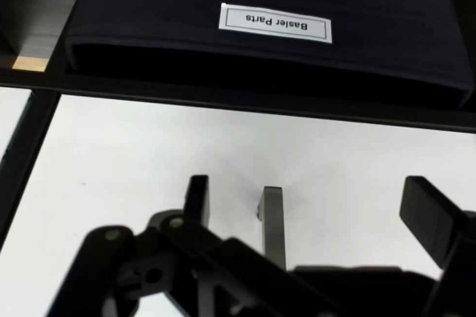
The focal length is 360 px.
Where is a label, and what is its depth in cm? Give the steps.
Position in the image: (247, 19)
Endpoints: (220, 16), (331, 30)
Apparent size = sqrt((331 - 220)^2 + (30 - 16)^2) = 112 px
Real size ≈ 9.0 cm
Depth = focal length * real size / apparent size = 360 * 9.0 / 112 = 28.9 cm
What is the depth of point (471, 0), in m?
0.35
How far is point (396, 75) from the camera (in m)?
0.28
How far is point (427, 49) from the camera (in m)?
0.29
